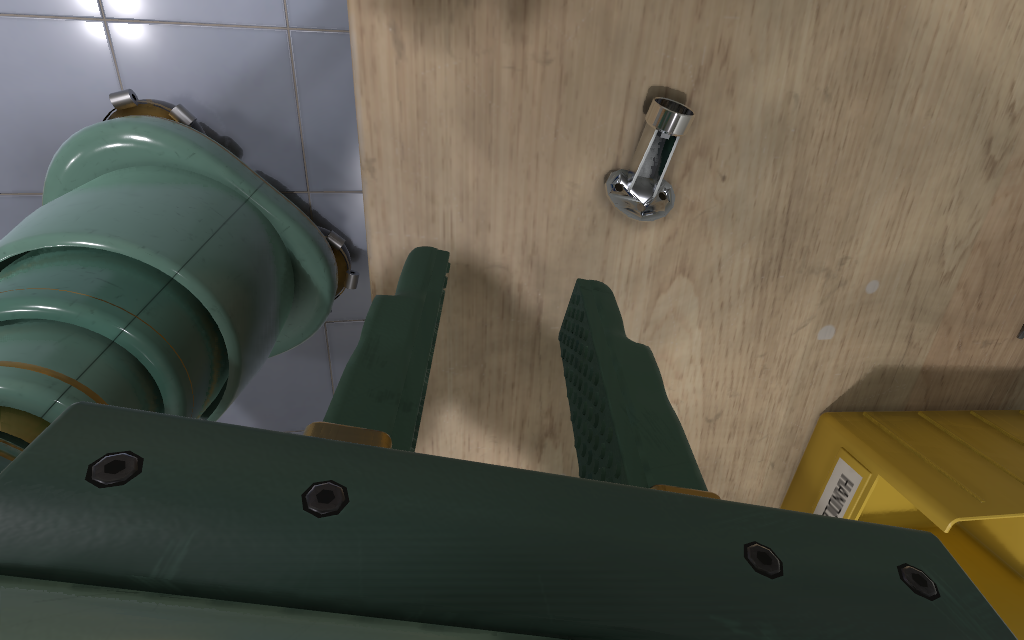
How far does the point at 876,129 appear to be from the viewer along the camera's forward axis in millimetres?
356

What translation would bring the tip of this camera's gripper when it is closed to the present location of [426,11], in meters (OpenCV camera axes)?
(-0.042, -0.150, 0.124)

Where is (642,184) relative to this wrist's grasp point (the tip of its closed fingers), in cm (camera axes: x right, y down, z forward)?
(8.2, -7.6, 18.2)

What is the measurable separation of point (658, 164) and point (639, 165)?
0.060 feet

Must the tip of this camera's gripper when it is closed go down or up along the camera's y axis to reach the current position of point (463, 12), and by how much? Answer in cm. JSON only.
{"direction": "up", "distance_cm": 15.2}

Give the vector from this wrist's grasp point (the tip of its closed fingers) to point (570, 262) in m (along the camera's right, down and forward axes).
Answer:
(0.040, -0.030, 0.201)

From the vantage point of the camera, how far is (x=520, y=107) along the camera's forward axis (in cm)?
30.6

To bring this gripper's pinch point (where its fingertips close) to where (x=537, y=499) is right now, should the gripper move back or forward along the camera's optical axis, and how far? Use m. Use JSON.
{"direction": "back", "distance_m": 0.089}

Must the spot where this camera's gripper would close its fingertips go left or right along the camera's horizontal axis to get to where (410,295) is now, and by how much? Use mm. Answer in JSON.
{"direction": "left", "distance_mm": 21}

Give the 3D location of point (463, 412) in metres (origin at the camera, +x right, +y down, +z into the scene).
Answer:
(-0.035, 0.066, 0.388)

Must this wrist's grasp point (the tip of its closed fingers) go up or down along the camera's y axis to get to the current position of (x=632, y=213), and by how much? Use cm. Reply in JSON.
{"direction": "up", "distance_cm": 5.8}

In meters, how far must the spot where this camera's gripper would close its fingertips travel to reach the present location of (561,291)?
0.21

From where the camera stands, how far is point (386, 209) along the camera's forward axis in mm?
316

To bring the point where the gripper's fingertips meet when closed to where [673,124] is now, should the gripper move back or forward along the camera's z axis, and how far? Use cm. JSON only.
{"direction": "forward", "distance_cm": 14.8}

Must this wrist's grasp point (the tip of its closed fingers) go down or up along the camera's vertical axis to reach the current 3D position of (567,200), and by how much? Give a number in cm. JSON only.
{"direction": "up", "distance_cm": 6.7}

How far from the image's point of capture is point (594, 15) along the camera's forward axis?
293 mm

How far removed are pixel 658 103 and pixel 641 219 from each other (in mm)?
67

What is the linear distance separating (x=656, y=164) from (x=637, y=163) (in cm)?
1.7

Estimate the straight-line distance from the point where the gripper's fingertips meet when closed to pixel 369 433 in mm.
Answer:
80

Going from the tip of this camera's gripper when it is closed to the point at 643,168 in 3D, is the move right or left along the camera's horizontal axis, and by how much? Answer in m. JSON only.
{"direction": "right", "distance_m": 0.082}
